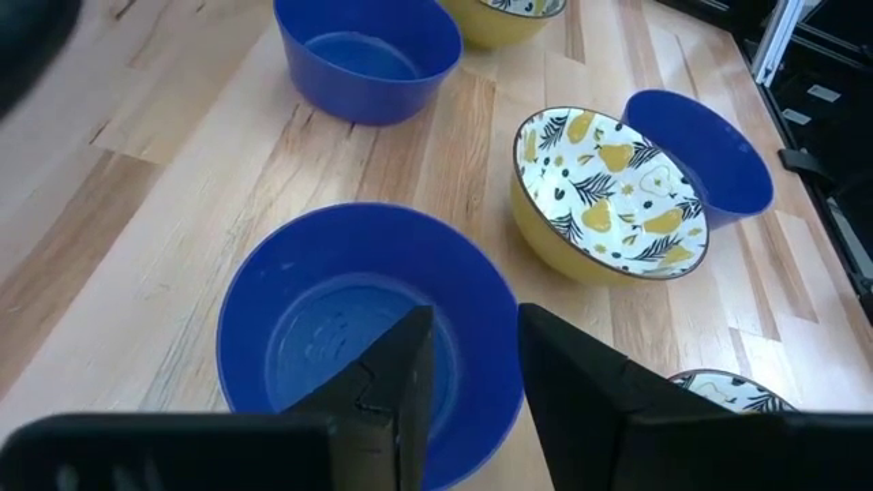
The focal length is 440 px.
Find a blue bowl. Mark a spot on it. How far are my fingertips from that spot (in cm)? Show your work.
Where the fingertips would meet: at (480, 327), depth ≈ 11.0 cm
Blue bowl: at (374, 49), depth ≈ 33.9 cm
Ahead = object depth − fingertip depth = 33.9 − 11.0 = 22.9 cm
Right of the fingertips ≈ -6.0 cm
Down from the fingertips ≈ -17.3 cm
Distance = √(ahead² + right² + down²) = √(22.9² + (-6.0)² + (-17.3)²) = 29.3 cm
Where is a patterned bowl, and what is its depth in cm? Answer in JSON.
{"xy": [607, 210], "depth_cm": 29.7}
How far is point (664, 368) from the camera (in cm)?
26.2
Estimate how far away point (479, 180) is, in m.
0.30
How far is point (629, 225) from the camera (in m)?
0.29
